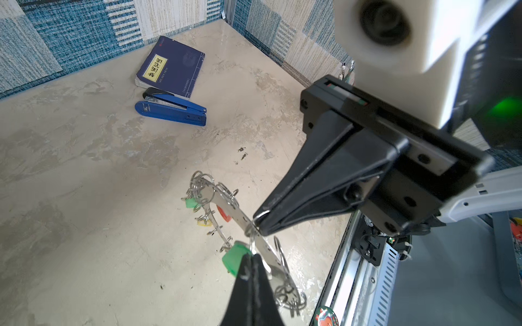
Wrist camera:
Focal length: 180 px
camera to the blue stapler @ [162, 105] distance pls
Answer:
41.6 cm
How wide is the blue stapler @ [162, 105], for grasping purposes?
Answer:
5.8 cm
